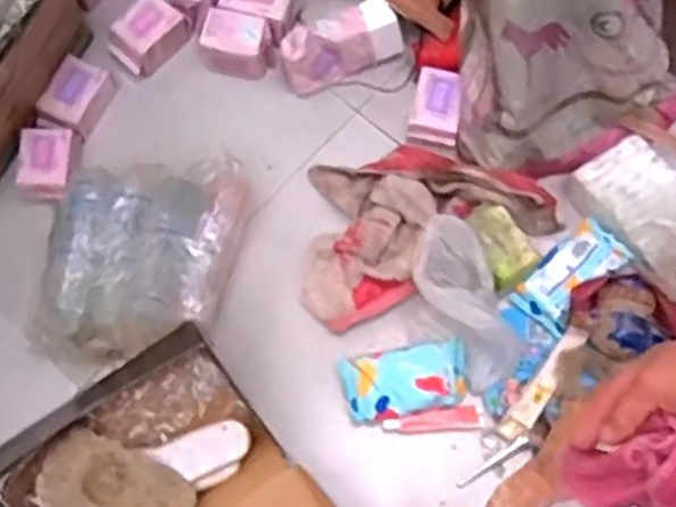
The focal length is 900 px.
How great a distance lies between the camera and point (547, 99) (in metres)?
1.28

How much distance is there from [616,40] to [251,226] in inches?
22.61

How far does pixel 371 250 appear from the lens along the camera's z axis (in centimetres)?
124.5

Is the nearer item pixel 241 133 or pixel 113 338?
pixel 113 338

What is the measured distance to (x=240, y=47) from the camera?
4.450 ft

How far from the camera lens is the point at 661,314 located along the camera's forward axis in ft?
4.07

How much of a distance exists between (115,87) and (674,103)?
84.6 centimetres

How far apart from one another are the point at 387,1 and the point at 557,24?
28.6 cm

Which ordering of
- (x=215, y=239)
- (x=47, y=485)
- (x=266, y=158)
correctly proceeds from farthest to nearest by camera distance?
1. (x=266, y=158)
2. (x=215, y=239)
3. (x=47, y=485)

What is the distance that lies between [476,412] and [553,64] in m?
0.49

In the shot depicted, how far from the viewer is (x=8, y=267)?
129.7 cm

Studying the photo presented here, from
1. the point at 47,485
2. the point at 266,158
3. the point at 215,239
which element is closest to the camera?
the point at 47,485

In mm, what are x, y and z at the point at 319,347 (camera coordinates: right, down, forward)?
(-27, 136, 1296)

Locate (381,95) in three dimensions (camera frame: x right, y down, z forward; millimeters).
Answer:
(68, -244, 1383)

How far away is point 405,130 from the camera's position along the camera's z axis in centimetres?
139.1

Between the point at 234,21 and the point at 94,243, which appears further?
the point at 234,21

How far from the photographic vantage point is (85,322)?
1.19 metres

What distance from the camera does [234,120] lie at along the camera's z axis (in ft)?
4.39

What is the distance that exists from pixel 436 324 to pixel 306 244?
0.749ft

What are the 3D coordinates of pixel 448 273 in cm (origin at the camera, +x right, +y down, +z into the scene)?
(14.8, 2.7, 120.8)

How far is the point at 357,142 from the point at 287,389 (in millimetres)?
396

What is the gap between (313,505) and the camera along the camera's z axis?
114.9cm

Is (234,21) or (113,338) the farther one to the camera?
(234,21)
